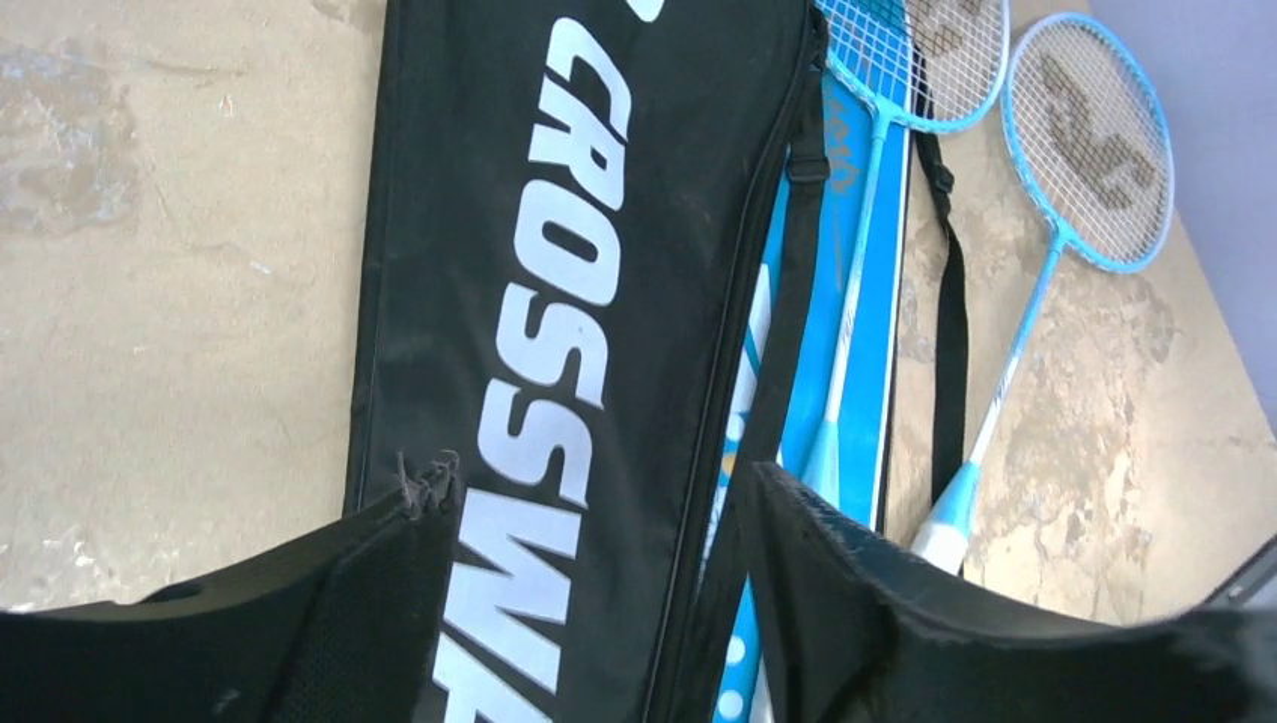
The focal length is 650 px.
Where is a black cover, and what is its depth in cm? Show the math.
Pixel: (560, 256)
Edges: (358, 338), (734, 370)
Apparent size = sqrt((734 - 358)^2 + (370 - 338)^2) = 377 px
Actual size: about 17.3 cm
Depth = focal length * actual size / apparent size = 650 * 17.3 / 377 = 29.8 cm
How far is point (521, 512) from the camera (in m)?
0.264
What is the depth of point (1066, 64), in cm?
53.0
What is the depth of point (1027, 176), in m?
0.464
